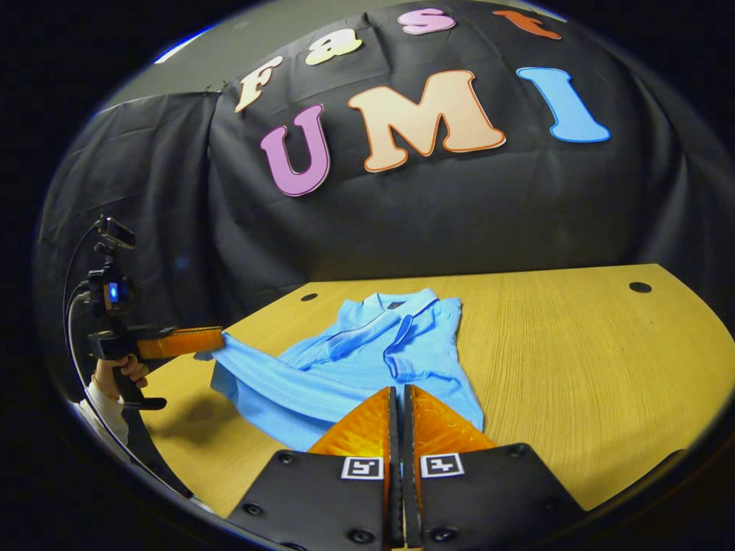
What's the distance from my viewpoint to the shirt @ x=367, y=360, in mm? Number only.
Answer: 335
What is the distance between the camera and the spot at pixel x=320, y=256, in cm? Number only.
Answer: 77.0
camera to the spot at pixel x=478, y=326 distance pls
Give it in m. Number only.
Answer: 0.354
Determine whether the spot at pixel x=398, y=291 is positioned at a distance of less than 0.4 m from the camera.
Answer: Nope.
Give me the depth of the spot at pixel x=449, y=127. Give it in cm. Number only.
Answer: 46.5
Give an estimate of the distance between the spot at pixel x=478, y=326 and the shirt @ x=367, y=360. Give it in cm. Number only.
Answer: 18.5
